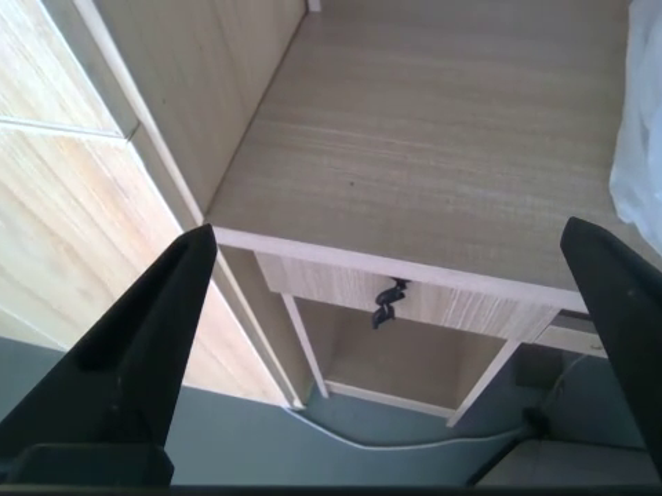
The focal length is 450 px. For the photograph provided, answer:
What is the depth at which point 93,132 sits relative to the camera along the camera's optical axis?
28.7 centimetres

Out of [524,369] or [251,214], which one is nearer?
[251,214]

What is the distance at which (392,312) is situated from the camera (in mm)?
409

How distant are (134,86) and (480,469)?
0.911m

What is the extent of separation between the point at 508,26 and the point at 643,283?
48.1 centimetres

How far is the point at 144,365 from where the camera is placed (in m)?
0.088

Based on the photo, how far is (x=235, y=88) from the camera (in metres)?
0.393

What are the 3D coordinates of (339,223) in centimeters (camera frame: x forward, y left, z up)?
(37.1, -0.8, 1.9)

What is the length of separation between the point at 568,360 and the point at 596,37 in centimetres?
72.9

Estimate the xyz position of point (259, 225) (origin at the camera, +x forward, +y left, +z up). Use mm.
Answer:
(374, 58, 18)

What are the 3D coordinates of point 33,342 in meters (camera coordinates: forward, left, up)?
(0.886, 0.576, -0.184)

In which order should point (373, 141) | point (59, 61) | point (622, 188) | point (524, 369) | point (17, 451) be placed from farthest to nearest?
point (524, 369) → point (373, 141) → point (622, 188) → point (59, 61) → point (17, 451)

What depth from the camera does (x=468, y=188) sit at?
38.4 cm

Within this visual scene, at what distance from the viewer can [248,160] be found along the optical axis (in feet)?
1.349

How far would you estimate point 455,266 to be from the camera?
34.6cm

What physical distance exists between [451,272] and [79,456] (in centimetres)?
31.1

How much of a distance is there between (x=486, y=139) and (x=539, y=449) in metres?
0.746

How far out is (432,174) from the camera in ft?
1.289

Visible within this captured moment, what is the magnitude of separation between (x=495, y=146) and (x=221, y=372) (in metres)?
0.577

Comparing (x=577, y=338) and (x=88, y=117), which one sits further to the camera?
(x=577, y=338)

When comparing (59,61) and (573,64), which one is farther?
(573,64)

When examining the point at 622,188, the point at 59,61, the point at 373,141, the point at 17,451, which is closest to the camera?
the point at 17,451

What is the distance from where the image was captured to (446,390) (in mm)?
857
